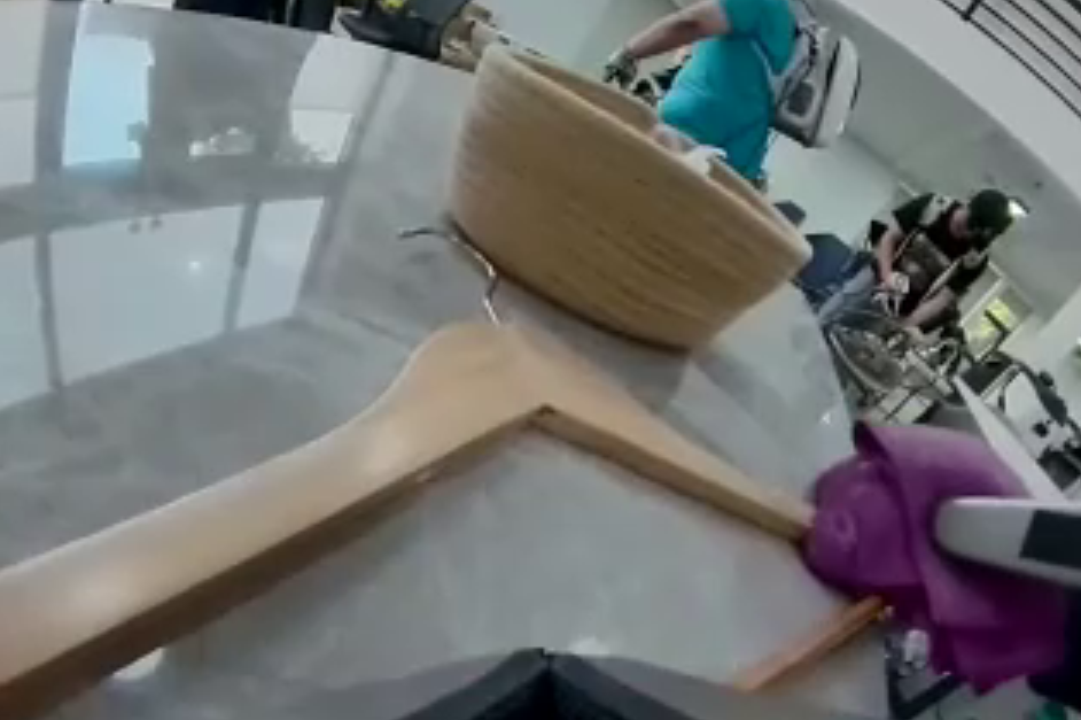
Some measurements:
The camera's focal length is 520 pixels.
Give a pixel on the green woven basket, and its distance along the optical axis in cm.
Not in frame

Find any cloth and give the pixel.
(920, 535)

Give a pixel on the woven basket, and its distance along the optical axis in cm.
(611, 211), 22.7 centimeters

